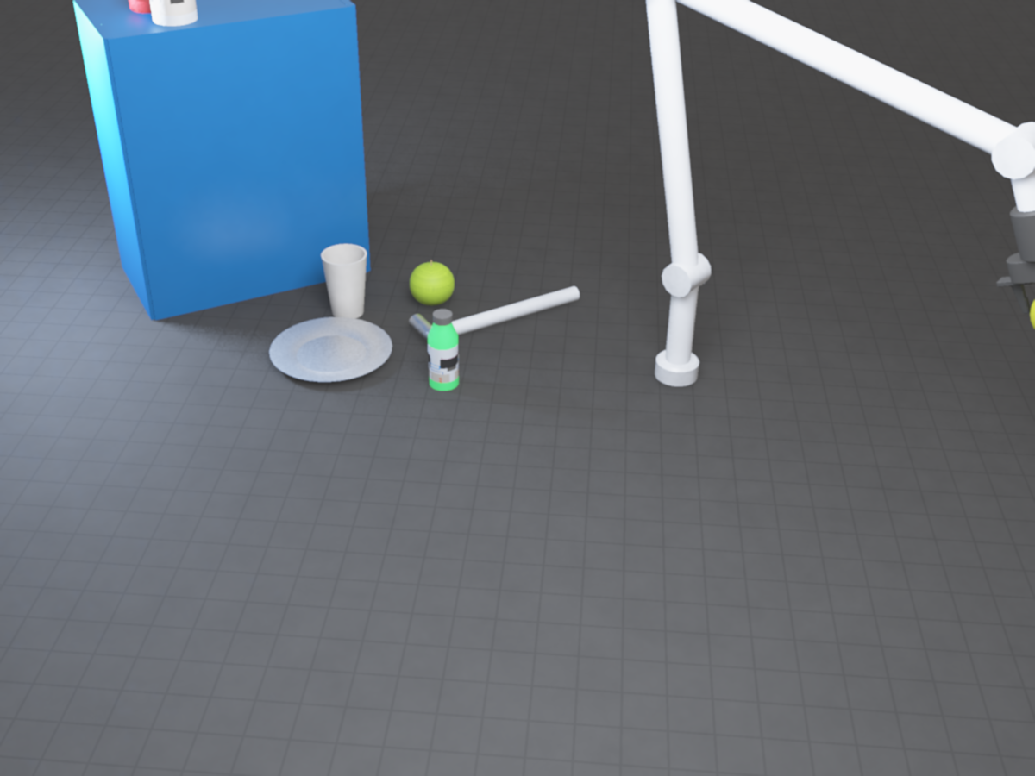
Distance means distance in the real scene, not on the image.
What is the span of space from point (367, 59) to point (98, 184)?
36.75 inches

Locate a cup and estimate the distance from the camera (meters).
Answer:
(345, 278), 2.096 meters

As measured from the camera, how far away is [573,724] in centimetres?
141.3

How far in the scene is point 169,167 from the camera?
2.014m

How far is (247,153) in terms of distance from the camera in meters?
2.064

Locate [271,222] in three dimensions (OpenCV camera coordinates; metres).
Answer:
(-0.426, -0.286, 2.150)

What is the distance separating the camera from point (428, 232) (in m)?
2.434

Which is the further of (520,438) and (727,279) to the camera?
(727,279)

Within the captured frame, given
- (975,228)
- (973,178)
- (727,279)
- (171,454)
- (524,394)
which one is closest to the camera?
(171,454)

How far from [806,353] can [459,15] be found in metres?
1.933

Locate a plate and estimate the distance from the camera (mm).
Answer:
(330,349), 2062 mm

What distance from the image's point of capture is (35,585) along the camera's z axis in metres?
1.588

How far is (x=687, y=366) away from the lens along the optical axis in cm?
197.8

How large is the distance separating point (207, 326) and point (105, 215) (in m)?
0.513

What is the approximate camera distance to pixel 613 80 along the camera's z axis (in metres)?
3.158

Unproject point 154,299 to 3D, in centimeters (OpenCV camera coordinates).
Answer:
(-61.9, -15.1, 211.9)

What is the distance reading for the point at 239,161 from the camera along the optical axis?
206.5cm

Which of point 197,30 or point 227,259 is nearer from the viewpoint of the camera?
point 197,30

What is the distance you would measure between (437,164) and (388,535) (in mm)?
1235
